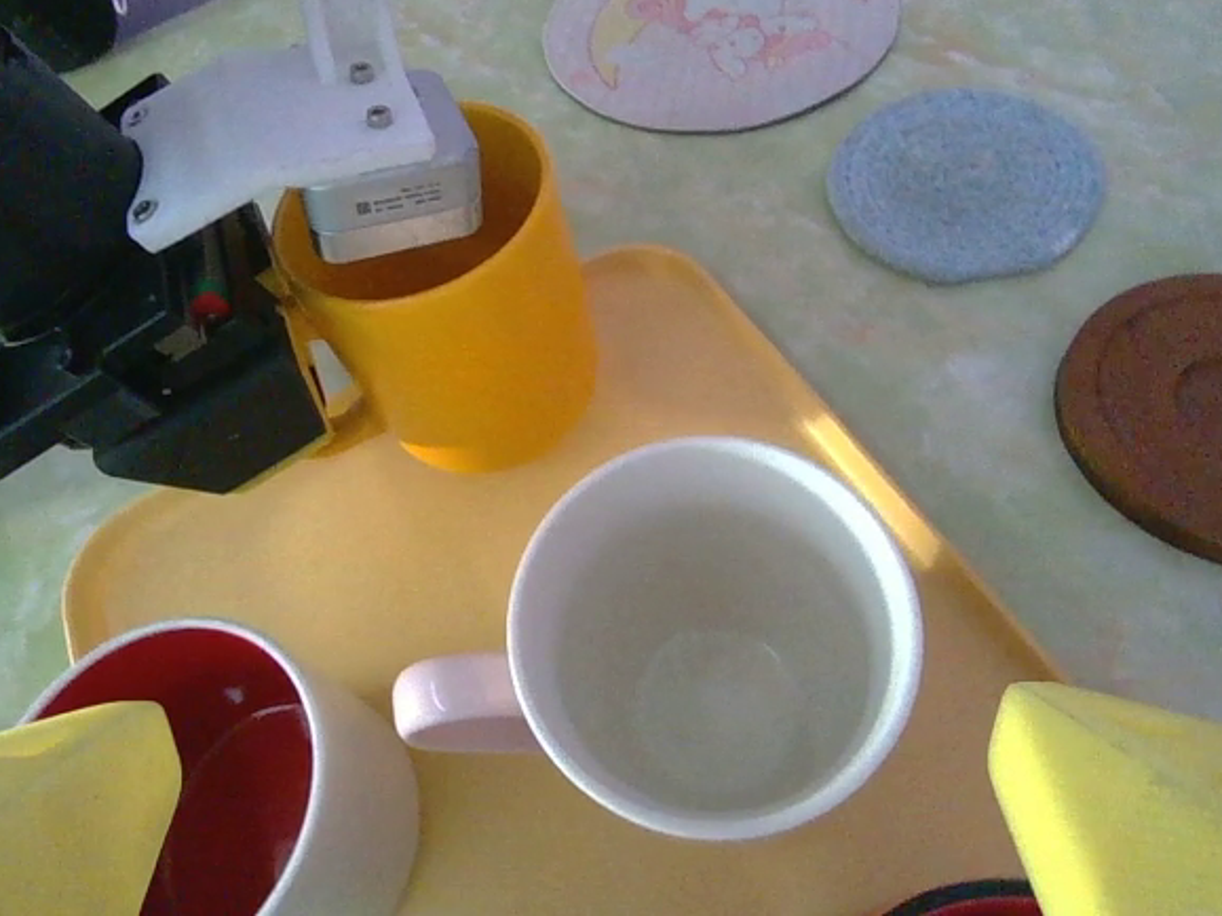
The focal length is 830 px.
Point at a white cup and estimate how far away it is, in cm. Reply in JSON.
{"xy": [714, 632], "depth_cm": 25.5}
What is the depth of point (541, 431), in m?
0.268
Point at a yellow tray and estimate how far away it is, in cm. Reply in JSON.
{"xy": [269, 560], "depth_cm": 30.1}
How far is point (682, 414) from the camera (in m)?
0.304
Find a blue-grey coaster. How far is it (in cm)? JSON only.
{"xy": [963, 184], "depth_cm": 33.6}
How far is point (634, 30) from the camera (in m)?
0.431
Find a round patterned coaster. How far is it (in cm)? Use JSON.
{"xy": [720, 20], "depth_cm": 42.2}
